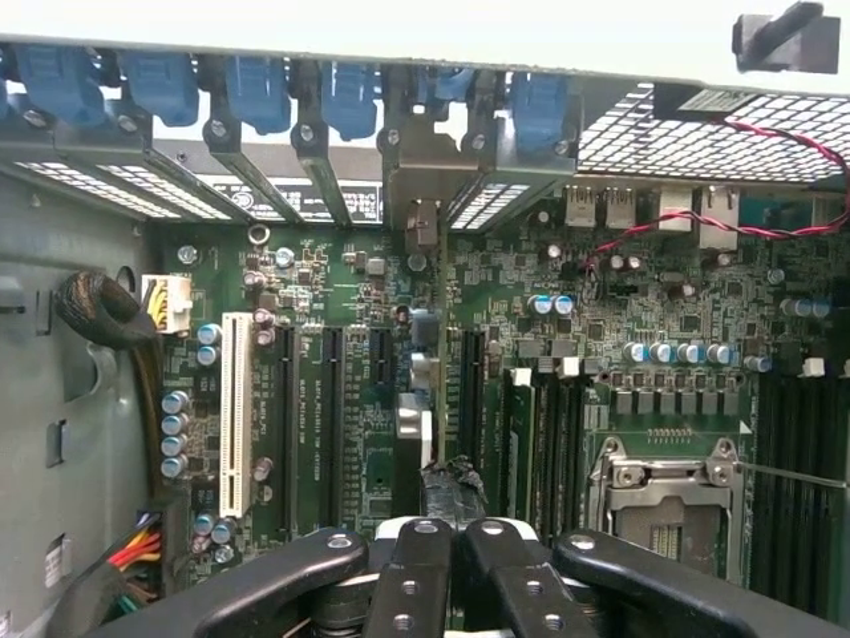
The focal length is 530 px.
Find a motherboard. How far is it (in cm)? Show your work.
Pixel: (594, 371)
Edges: (167, 384), (775, 387)
Size in the image = sqrt((775 - 167)^2 + (387 - 384)^2) = 608 px
True size ≈ 28.1 cm
Depth = focal length * true size / size in the image = 530 * 28.1 / 608 = 24.5 cm
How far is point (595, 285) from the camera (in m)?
0.240
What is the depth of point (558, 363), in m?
0.227
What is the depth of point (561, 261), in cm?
23.8
